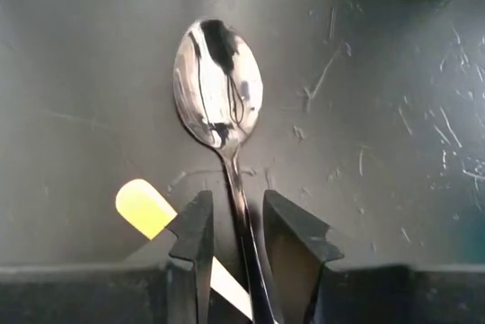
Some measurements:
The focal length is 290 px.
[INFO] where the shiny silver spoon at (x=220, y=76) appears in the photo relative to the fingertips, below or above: above
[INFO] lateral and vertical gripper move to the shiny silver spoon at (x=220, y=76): 0.2 inches to the left and 1.8 inches up
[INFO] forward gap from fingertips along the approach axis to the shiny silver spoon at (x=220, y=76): 1.5 inches
